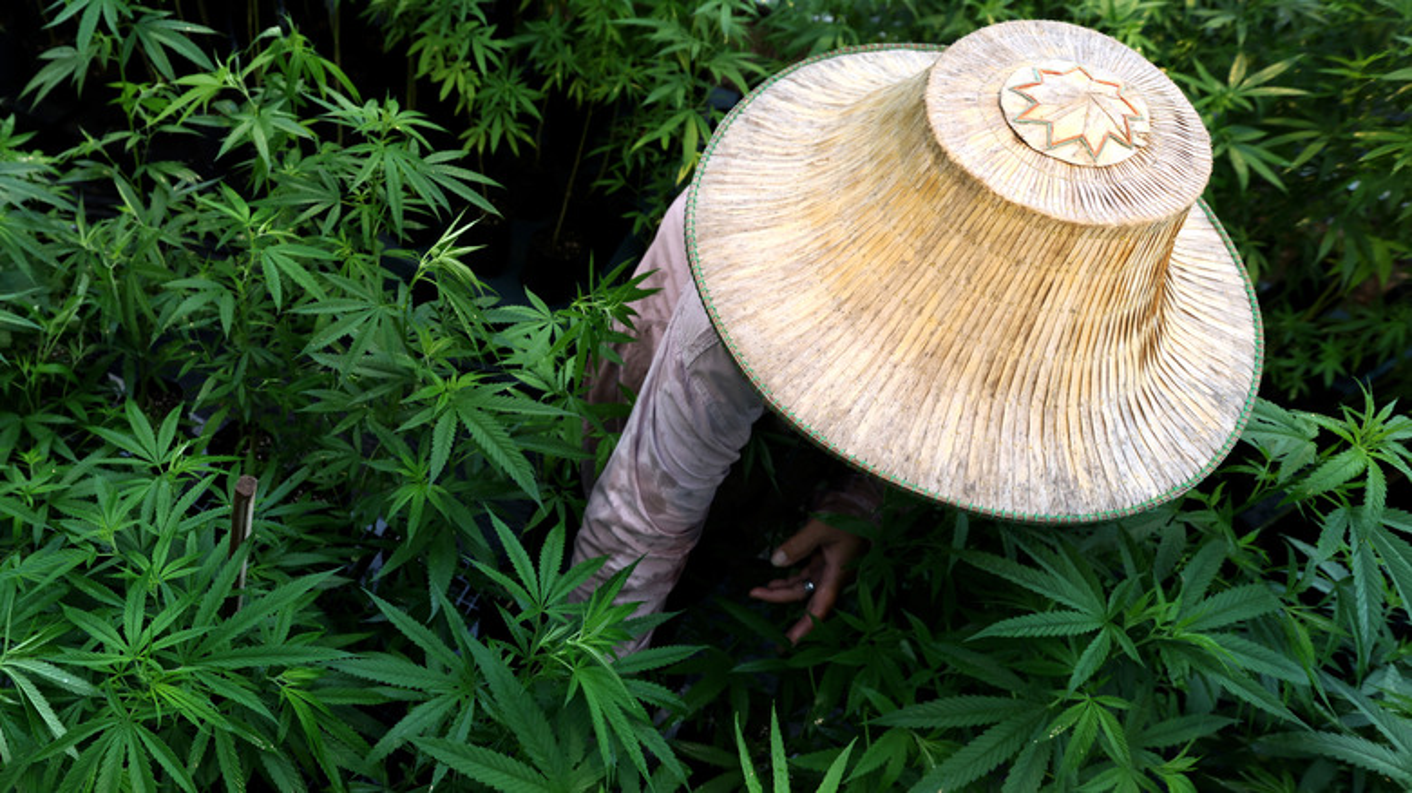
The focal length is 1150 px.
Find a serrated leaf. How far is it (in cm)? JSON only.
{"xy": [954, 712], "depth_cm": 89.6}
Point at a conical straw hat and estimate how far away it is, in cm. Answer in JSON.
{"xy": [985, 272], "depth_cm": 82.9}
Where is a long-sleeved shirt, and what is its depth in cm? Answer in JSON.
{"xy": [672, 433], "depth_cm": 107.8}
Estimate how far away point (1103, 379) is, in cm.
88.2
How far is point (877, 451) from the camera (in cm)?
84.8
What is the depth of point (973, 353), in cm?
85.9
